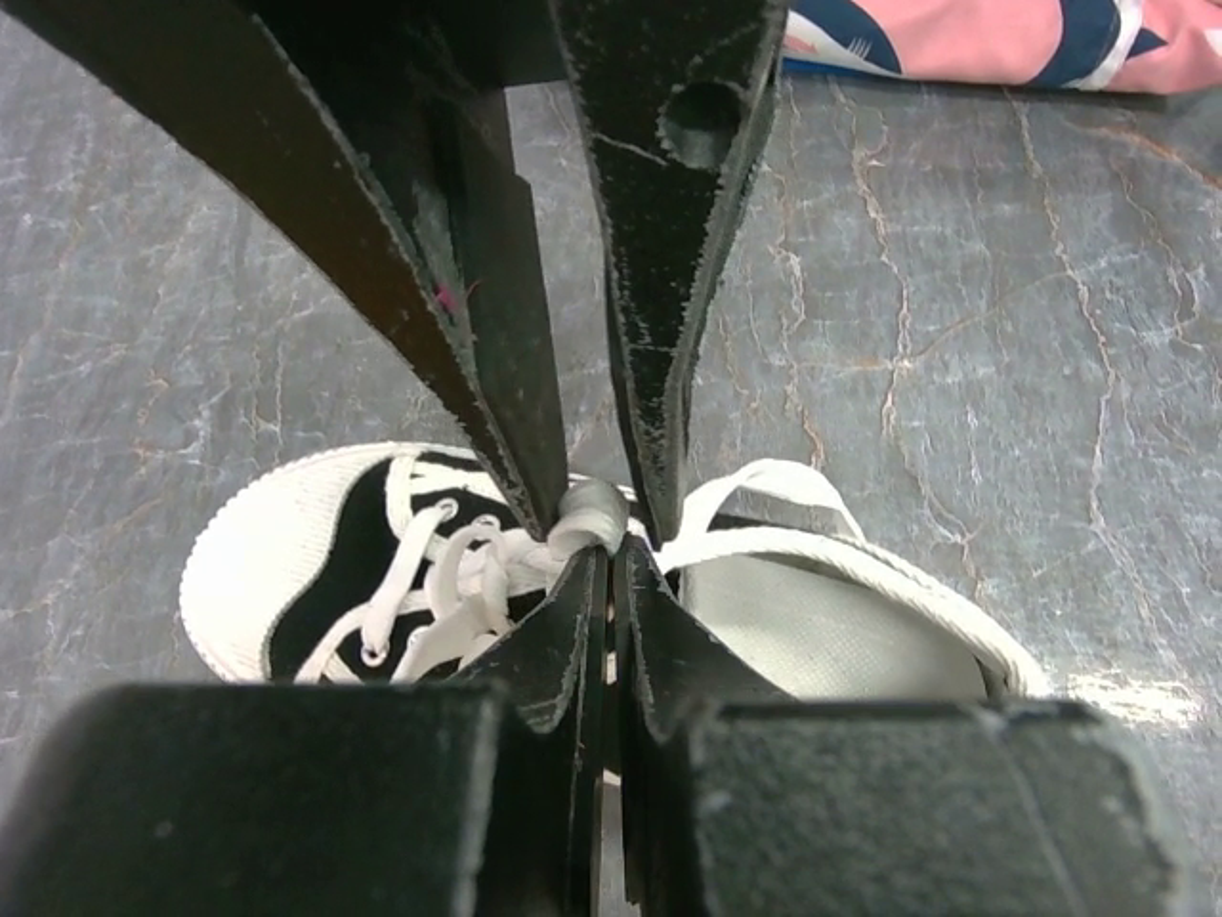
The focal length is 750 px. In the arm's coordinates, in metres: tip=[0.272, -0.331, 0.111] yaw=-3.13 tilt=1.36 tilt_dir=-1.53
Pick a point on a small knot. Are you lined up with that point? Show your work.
Small knot: at (592, 507)
Where the gripper would land, going straight down: (613, 554)
Offset right in the picture: about -0.002 m
Offset up in the picture: about 0.003 m
Picture right, in the arm's axes = (cos(yaw), sin(yaw)) = (cos(-3.13), sin(-3.13)) = (-1.000, -0.012)
Picture up, in the arm's axes = (-sin(yaw), cos(yaw)) = (0.012, -1.000)
Move = offset right * picture right + offset up * picture up = -0.002 * (-1.000, -0.012) + 0.003 * (0.012, -1.000) = (0.002, -0.003) m
Target = tip + move = (0.272, -0.331) + (0.002, -0.003) = (0.274, -0.334) m
Distance to move = sqrt(0.002^2 + (-0.003)^2) = 0.004 m
Lined up (within 0.02 m)? 0.004 < 0.02, so yes
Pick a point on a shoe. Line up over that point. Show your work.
Shoe: at (379, 562)
Where the gripper would land, going straight down: (613, 554)
Offset right in the picture: about -0.076 m
Offset up in the picture: about 0.021 m
Picture right, in the arm's axes = (cos(yaw), sin(yaw)) = (cos(-3.13), sin(-3.13)) = (-1.000, -0.012)
Picture up, in the arm's axes = (-sin(yaw), cos(yaw)) = (0.012, -1.000)
Move = offset right * picture right + offset up * picture up = -0.076 * (-1.000, -0.012) + 0.021 * (0.012, -1.000) = (0.076, -0.020) m
Target = tip + move = (0.272, -0.331) + (0.076, -0.020) = (0.348, -0.351) m
Distance to move = sqrt(0.076^2 + (-0.020)^2) = 0.079 m
Lined up before the move (within 0.02 m)? 0.079 >= 0.02, so no
